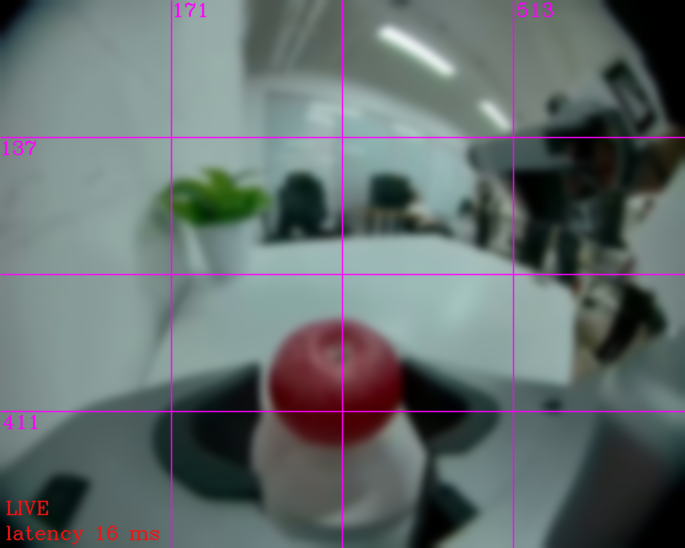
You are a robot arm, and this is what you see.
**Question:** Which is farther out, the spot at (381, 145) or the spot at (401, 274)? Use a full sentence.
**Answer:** Looking at the spot at (381, 145) and the spot at (401, 274), the one further back is the spot at (381, 145).

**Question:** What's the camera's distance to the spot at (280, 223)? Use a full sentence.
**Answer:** Along the camera's viewing axis, the spot at (280, 223) is 2.07 m out.

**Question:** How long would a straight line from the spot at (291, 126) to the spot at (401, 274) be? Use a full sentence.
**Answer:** A string stretched from the spot at (291, 126) to the spot at (401, 274) would measure 2.86 m.

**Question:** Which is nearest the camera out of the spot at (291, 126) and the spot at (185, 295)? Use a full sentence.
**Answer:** The nearer to the camera, of the spot at (291, 126) and the spot at (185, 295), is the spot at (185, 295).

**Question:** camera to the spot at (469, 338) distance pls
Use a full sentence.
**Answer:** Seen from the camera, the spot at (469, 338) lies at a depth of 0.18 m.

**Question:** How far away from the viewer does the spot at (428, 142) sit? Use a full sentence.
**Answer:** The range from the camera to the spot at (428, 142) is 3.15 m.

